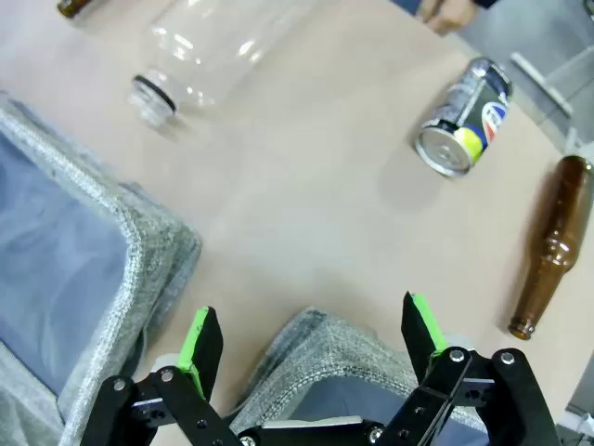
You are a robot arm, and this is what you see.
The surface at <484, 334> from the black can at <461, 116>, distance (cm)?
They're about 18.5 cm apart.
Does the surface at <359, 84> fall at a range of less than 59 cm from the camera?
Yes
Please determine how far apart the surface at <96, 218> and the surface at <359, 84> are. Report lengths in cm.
The distance is about 23.3 cm.
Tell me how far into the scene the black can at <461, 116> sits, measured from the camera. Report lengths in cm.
Its depth is about 23.9 cm.
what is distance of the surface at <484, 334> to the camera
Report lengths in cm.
25.2 cm or so.
